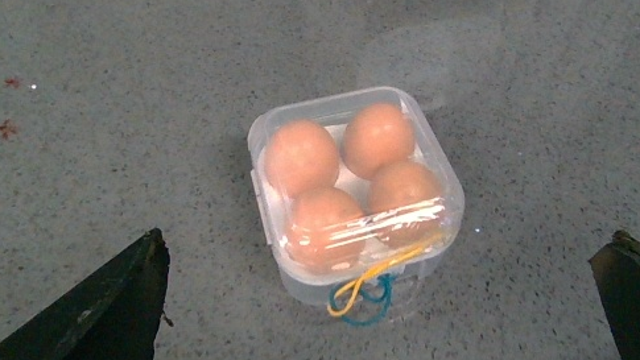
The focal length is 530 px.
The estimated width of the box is four inches.
